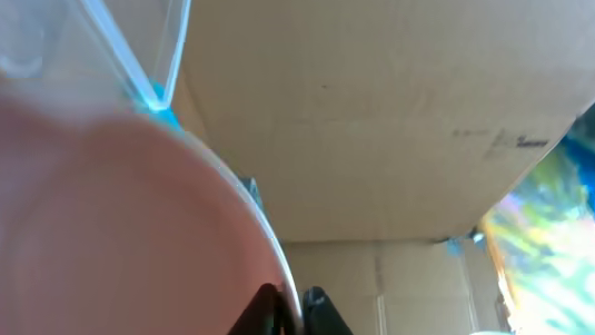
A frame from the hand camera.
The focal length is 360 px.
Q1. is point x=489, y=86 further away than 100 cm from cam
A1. No.

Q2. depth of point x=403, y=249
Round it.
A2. Approximately 133 cm.

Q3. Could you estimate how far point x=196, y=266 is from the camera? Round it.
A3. Approximately 13 cm.

